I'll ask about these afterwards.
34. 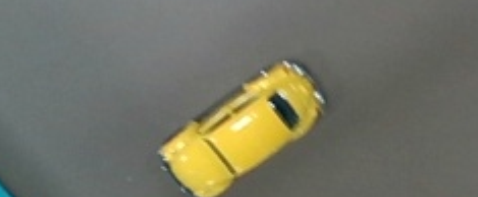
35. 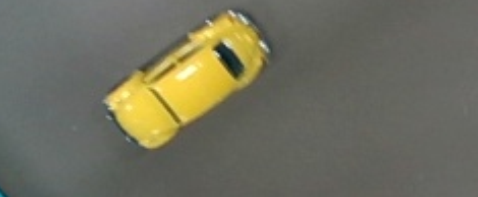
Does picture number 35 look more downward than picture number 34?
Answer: yes
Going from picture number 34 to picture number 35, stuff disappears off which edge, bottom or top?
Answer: top
